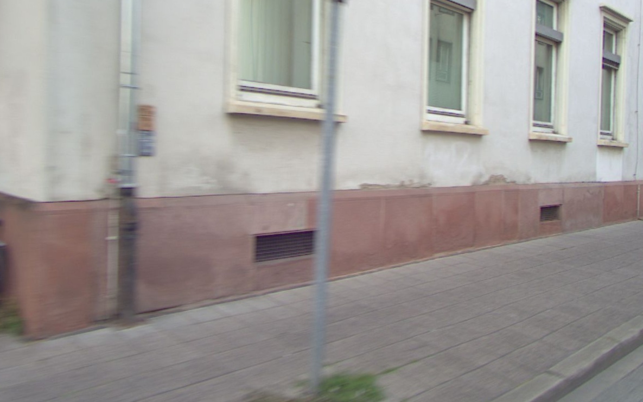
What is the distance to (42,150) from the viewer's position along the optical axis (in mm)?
3886

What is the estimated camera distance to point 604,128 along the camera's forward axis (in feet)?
36.2

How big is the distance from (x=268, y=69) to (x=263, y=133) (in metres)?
1.37

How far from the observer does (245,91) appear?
17.2ft

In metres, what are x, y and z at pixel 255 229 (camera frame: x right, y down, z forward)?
(-0.63, 0.26, 5.13)

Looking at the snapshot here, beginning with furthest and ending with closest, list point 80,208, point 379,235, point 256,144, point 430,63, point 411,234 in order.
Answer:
point 430,63 > point 411,234 > point 379,235 > point 256,144 > point 80,208

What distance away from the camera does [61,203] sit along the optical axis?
3.91 metres

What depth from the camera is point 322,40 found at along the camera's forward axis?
5882mm

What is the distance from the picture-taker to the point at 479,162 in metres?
7.95

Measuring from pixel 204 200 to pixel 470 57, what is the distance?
493 centimetres

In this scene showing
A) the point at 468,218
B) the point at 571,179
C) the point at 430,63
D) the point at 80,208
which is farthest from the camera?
the point at 571,179

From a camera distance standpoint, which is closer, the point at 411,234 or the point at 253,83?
the point at 253,83

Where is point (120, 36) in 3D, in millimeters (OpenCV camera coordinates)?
(-1606, -1265, 4165)

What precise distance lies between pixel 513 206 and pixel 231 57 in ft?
16.6

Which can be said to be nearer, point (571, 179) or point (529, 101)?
point (529, 101)

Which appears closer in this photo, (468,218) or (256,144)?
(256,144)

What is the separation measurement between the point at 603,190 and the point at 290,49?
7.80m

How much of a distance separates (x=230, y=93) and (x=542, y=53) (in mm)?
7525

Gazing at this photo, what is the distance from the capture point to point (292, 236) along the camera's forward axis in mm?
5631

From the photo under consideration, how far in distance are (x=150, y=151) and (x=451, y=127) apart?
169 inches

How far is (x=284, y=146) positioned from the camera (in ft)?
17.8

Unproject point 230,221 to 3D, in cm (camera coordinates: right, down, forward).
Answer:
(-84, 18, 493)

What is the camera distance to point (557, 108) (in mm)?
10024
